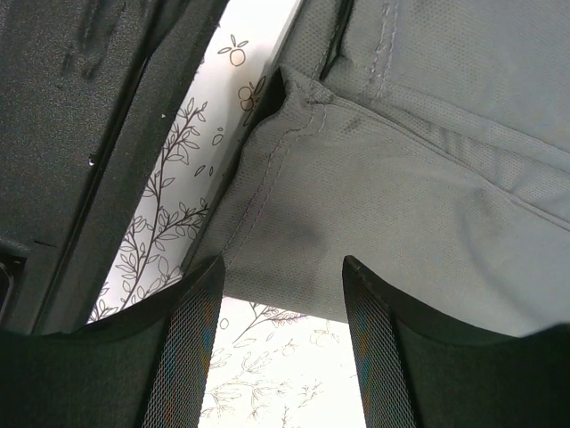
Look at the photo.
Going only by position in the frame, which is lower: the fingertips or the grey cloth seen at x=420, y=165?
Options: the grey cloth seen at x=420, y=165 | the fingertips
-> the fingertips
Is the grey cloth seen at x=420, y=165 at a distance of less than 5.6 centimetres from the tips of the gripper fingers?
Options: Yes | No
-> No
